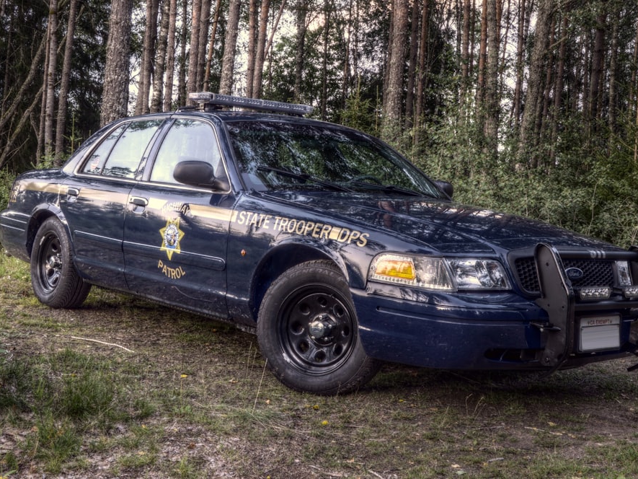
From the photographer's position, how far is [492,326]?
3450mm

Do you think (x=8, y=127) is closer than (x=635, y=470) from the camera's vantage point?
No

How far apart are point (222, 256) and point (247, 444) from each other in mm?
1529

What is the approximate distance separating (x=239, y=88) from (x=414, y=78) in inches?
402

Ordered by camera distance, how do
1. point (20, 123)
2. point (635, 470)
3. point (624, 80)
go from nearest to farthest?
point (635, 470) < point (20, 123) < point (624, 80)

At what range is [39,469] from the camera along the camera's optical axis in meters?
2.80

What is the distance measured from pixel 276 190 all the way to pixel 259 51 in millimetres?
18697

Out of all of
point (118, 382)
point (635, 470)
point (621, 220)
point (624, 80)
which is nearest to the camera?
point (635, 470)

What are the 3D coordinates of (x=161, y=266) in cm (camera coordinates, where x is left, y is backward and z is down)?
(109, -493, 19)

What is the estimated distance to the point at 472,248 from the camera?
361cm

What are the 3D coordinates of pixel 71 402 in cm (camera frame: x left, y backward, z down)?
(116, -335, 76)

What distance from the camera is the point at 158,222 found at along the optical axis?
495cm

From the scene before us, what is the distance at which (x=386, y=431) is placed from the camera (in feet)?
11.6

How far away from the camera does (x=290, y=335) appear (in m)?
4.19

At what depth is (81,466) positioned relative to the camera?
2.85 meters

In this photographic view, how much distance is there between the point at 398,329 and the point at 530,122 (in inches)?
397

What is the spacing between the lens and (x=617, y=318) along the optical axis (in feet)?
12.5

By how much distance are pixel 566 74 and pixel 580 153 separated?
28.6 meters

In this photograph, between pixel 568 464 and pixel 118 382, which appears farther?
pixel 118 382

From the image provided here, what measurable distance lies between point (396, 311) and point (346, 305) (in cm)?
42

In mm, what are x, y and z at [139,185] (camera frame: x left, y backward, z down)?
(1331, -5279, -398)

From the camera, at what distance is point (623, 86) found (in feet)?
42.2

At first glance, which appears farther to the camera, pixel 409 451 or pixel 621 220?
pixel 621 220
